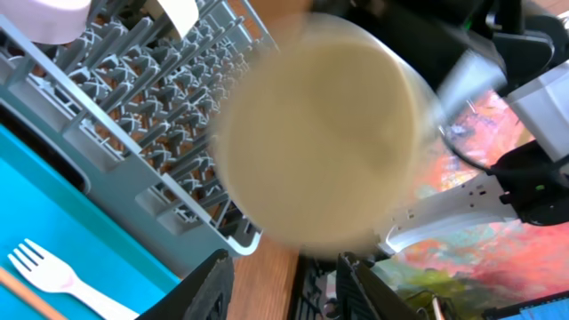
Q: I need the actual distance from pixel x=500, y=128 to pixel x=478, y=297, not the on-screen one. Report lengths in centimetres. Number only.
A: 79
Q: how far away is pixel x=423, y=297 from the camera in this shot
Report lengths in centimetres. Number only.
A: 130
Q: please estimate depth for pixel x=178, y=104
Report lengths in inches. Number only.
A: 18
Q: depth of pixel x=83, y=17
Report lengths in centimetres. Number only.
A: 30
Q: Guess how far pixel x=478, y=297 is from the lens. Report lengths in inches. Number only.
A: 49
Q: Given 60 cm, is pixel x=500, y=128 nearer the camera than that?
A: No.
